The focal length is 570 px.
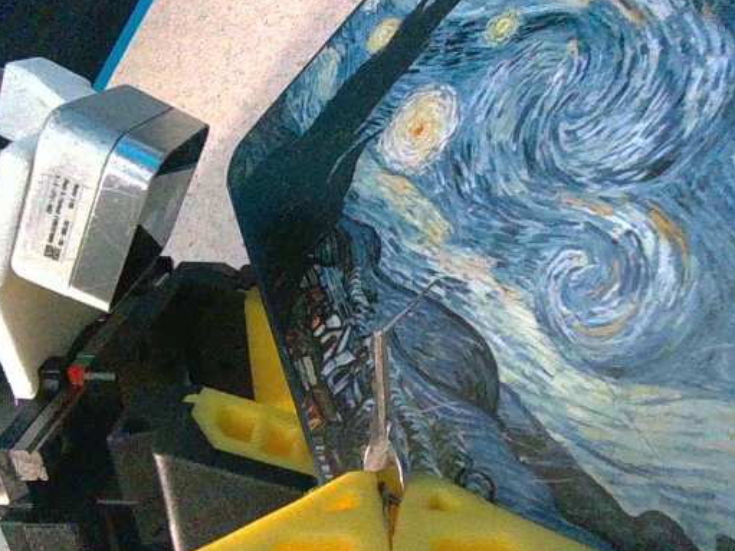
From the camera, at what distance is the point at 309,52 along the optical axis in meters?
0.333

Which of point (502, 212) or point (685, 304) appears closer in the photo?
point (685, 304)

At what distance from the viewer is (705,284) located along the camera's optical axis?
8.3cm

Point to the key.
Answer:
[380,406]

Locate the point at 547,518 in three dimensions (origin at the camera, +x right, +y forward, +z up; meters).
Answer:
(0.028, 0.086, -0.038)

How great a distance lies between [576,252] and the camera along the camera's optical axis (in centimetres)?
9.8

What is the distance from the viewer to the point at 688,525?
0.244 ft

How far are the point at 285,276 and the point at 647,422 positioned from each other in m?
0.094

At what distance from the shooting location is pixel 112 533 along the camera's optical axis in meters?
0.139

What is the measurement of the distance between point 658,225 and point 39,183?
0.408ft

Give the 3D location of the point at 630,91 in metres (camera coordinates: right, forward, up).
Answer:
(0.048, 0.102, 0.034)

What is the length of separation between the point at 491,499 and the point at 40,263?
112 mm

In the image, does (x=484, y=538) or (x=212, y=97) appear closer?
(x=484, y=538)

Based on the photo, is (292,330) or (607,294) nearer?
(607,294)

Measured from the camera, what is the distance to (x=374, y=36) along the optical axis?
15.9cm

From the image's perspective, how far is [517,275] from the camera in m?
0.104

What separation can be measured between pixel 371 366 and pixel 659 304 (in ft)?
0.186

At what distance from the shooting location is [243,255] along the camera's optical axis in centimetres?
30.2
